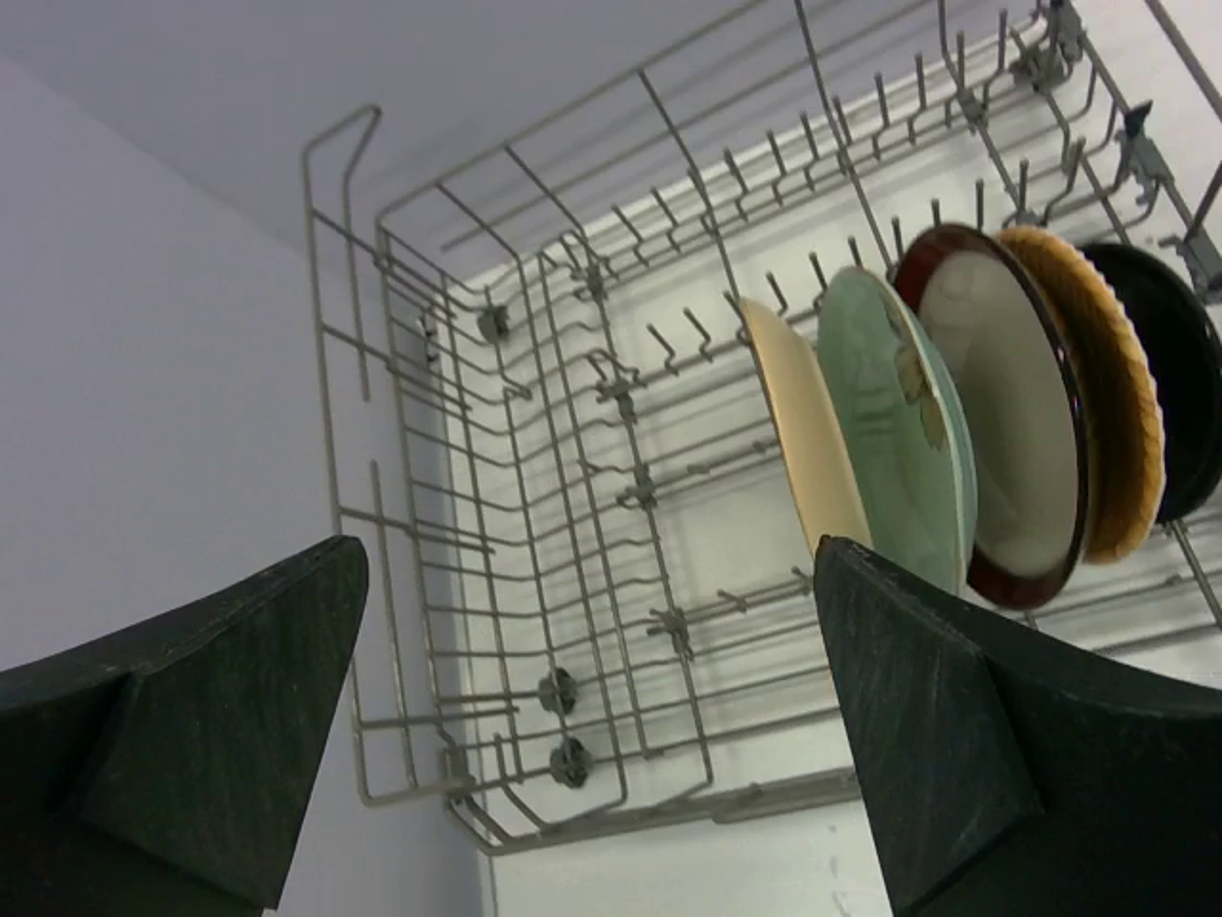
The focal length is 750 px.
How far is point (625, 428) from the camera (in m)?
0.587
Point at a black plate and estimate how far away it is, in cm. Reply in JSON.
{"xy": [1173, 325], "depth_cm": 32.6}
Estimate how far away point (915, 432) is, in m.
0.377
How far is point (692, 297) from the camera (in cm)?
59.1
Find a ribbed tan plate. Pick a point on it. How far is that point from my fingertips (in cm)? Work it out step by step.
Where the fingertips would meet: pixel (586, 550), depth: about 14.9 cm
Ribbed tan plate: pixel (1117, 383), depth: about 30.8 cm
Ahead = object depth - fingertip depth = 30.8 - 14.9 = 15.9 cm
Right of the fingertips: about 21.5 cm
Down from the fingertips: about -5.2 cm
Total distance = sqrt(ahead^2 + right^2 + down^2) = sqrt(15.9^2 + 21.5^2 + (-5.2)^2) = 27.2 cm
